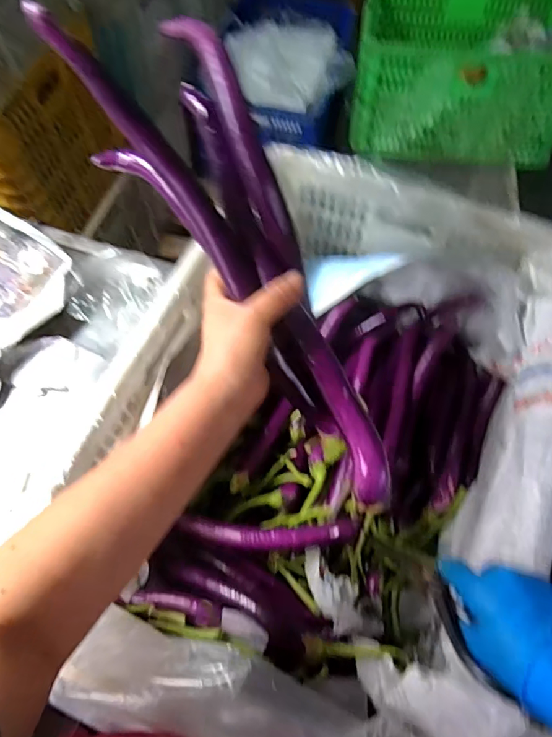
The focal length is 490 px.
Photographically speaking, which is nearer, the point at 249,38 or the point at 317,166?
the point at 317,166

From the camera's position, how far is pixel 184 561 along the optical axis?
0.59 meters

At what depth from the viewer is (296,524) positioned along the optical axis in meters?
0.61

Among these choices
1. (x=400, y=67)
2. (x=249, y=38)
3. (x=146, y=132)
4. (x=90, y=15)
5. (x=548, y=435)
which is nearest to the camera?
(x=146, y=132)

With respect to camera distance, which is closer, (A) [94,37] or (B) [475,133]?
(A) [94,37]

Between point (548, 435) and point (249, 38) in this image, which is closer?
point (548, 435)

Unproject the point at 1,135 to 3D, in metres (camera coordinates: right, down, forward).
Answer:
(-0.490, -0.415, 0.878)

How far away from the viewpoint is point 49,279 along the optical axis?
61.0 cm

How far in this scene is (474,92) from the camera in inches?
52.46

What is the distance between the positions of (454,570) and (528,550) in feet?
0.27

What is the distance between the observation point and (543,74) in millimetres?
1242

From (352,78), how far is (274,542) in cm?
140.0

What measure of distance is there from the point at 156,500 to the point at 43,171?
0.93m

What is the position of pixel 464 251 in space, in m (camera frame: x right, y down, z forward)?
(0.245, -0.152, 0.640)

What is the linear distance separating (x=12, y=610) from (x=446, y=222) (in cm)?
59.7

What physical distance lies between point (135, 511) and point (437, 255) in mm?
526

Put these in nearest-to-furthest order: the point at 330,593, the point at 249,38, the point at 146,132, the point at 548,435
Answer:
the point at 146,132, the point at 548,435, the point at 330,593, the point at 249,38

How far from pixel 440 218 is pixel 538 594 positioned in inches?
17.67

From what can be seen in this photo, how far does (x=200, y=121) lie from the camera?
380 millimetres

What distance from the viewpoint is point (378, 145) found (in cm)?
146.4

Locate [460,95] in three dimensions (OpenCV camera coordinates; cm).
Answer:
(50.6, -74.9, 134.8)

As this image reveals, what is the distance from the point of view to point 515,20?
4.812 feet

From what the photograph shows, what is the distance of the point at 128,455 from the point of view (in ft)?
1.07
